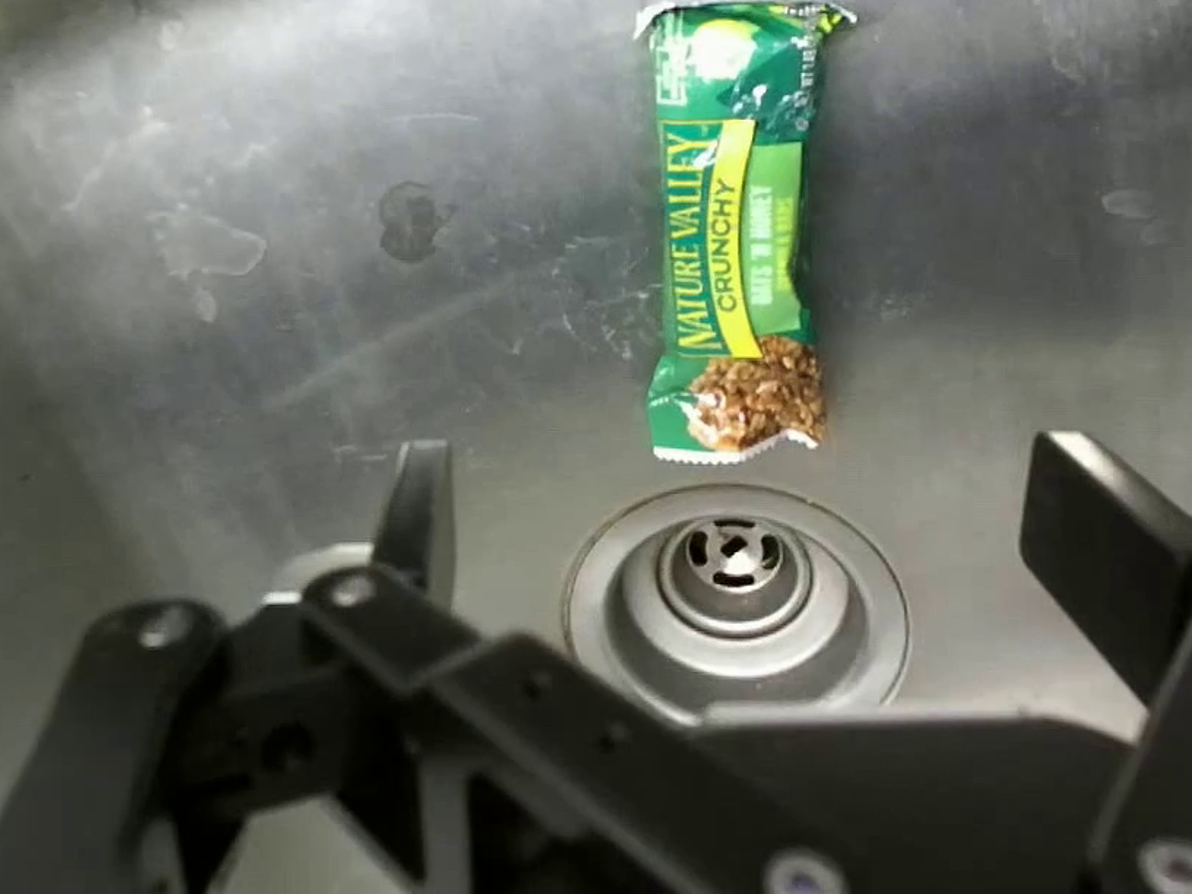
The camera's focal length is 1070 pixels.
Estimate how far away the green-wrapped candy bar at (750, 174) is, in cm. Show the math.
Real span ~ 12.5 cm
Edge pixels: (748, 455), (752, 4)
Span in the image = sqrt((752 - 748)**2 + (455 - 4)**2) = 451 px
Distance = focal length * real span / span in the image = 1070 * 12.5 / 451 = 29.7 cm
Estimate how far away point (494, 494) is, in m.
0.351
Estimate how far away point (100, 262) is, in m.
0.330
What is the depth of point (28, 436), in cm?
31.6
